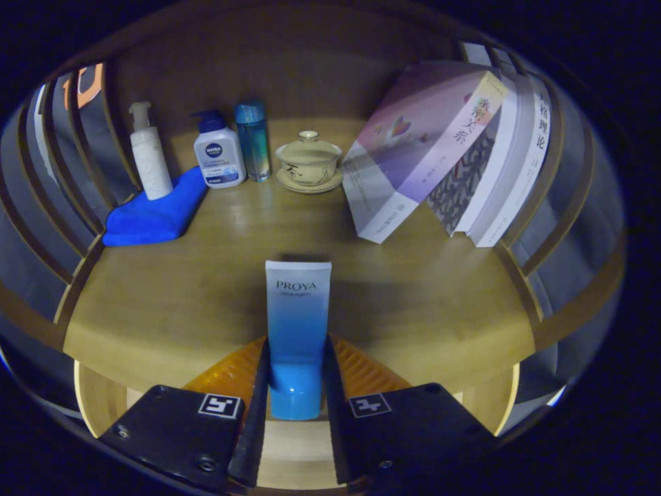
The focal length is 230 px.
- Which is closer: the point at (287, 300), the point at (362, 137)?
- The point at (287, 300)
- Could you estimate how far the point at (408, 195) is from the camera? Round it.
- About 0.18 m
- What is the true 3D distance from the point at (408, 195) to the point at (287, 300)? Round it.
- About 0.14 m
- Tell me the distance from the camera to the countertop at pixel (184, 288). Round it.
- About 0.17 m
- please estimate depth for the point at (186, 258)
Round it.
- About 0.20 m
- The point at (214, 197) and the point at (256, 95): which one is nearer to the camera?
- The point at (256, 95)
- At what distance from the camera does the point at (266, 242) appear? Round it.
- About 0.22 m
